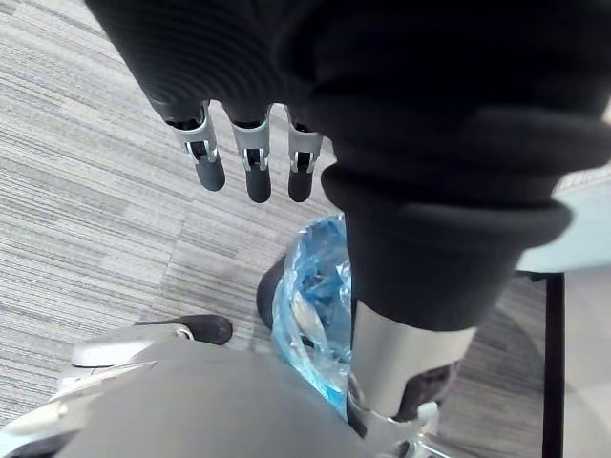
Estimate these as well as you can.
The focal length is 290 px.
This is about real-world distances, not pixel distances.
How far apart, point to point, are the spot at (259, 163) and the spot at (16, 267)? 22.0 inches
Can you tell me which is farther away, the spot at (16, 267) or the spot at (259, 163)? the spot at (16, 267)
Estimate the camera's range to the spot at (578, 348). 31.7 inches
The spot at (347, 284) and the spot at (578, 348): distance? 31.9 inches
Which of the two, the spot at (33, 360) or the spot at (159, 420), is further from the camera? the spot at (33, 360)
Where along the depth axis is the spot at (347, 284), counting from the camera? 18.1 inches
